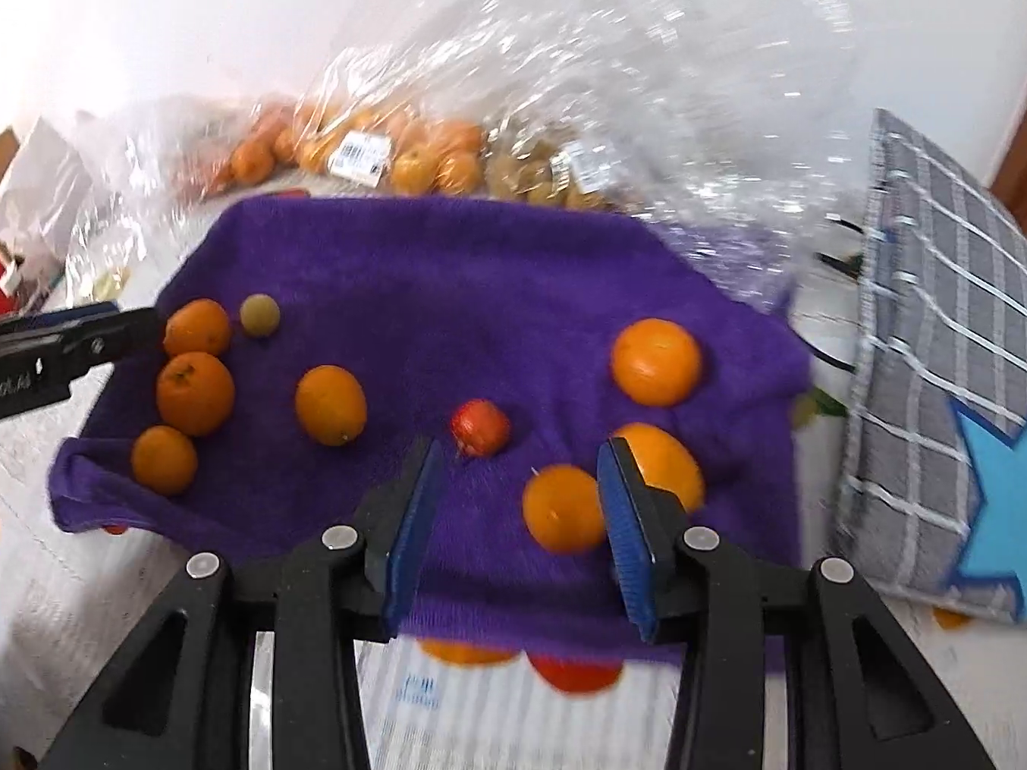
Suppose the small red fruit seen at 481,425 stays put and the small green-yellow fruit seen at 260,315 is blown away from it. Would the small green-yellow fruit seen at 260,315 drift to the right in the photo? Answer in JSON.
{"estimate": "no"}

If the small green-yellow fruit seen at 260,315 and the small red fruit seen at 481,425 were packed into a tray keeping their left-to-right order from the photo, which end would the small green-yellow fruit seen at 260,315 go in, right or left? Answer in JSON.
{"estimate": "left"}

